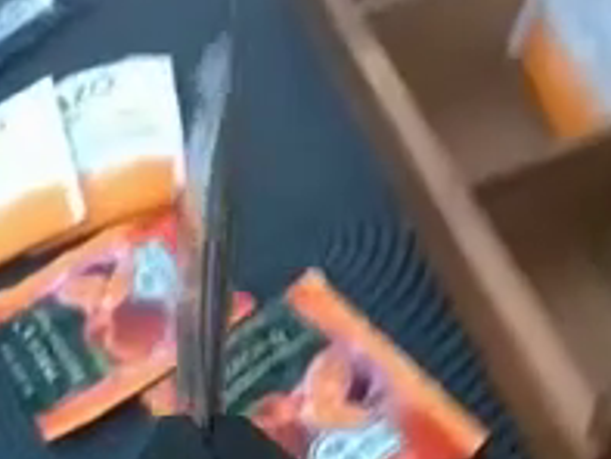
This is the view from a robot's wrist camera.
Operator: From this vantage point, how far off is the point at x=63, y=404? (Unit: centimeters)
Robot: Looks like 30.3 centimeters.
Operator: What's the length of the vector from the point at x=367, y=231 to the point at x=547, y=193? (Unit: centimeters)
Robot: I get 6.4 centimeters.
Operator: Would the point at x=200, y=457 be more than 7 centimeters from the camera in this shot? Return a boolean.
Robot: True
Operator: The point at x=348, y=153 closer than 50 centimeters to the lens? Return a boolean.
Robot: True
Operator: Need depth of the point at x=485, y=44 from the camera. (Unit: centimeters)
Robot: It's roughly 34.4 centimeters from the lens.
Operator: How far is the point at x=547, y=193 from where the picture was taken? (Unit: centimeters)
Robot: Roughly 28.4 centimeters.
